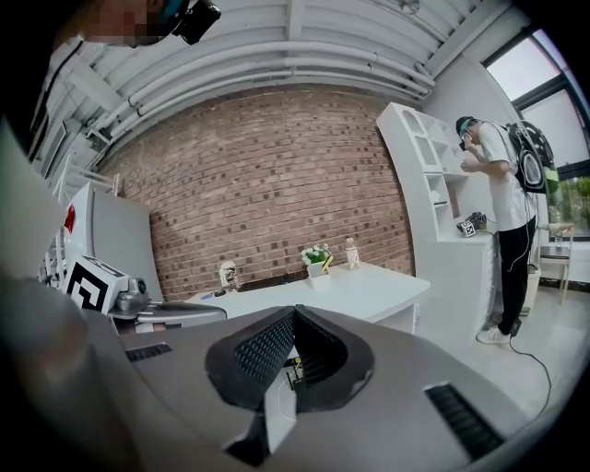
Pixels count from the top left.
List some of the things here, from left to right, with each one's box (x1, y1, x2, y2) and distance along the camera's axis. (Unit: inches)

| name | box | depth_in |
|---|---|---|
| white bottle | [219, 261, 238, 291] | 30.7 |
| potted green plant | [301, 244, 331, 277] | 32.3 |
| white bottle | [346, 238, 360, 269] | 29.2 |

